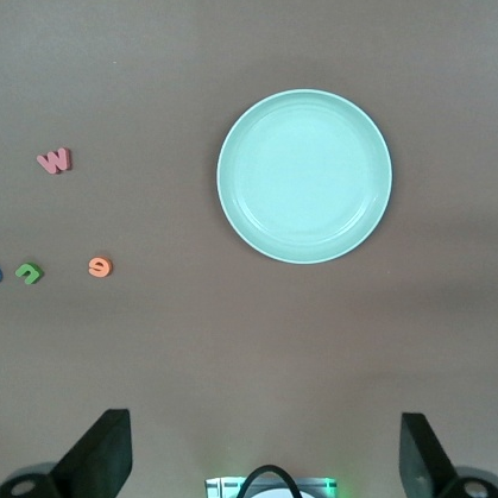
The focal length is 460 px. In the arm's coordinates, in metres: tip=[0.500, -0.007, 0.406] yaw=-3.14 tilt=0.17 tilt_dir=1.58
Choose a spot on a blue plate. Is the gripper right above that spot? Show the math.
Blue plate: at (303, 164)
Where the gripper would land: (287, 209)
Error right in the image ≈ 0.020 m
Error up in the image ≈ 0.054 m
Image right, in the arm's axes = (cos(yaw), sin(yaw)) = (cos(-3.14), sin(-3.14)) = (-1.000, -0.002)
Image up, in the arm's axes = (-sin(yaw), cos(yaw)) = (0.002, -1.000)
Move = error right · image right + error up · image up = 0.020 · (-1.000, -0.002) + 0.054 · (0.002, -1.000) = (-0.020, -0.054) m
New position = tip + move = (0.500, -0.007) + (-0.020, -0.054) = (0.480, -0.061) m
Length of the move = √((-0.020)² + (-0.054)²) = 0.058 m
Lined up (within 0.02 m)? 0.058 ≥ 0.02, so no
